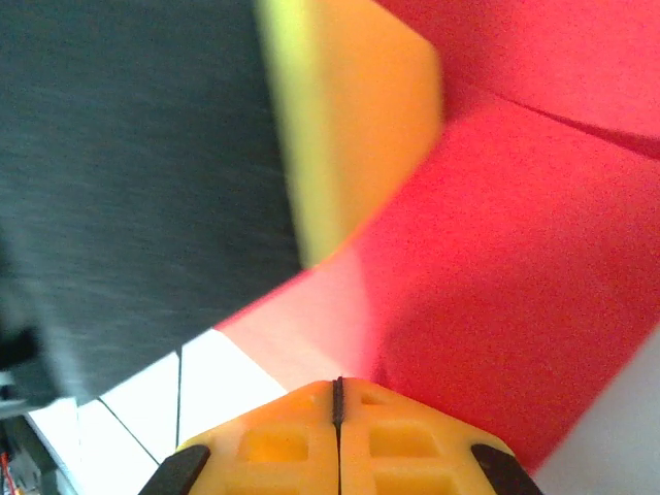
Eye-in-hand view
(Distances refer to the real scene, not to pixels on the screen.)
Prompt: Straight-line distance, point (587, 450) to point (398, 200)? Roughly is fine. Tell me briefly.
Response: Just about 6 centimetres.

Prompt: Give the 3D distance separating point (129, 391) and point (527, 327). Roughly is fine. Tell me briefly.
Response: About 18 centimetres, straight-line.

Prompt: Estimate the real-world distance between point (246, 333) and point (363, 367). Roughly is fine. Tell me briefly.
Response: About 4 centimetres, straight-line.

Prompt: Is distance camera to point (398, 200) smaller than 13 centimetres?
Response: yes

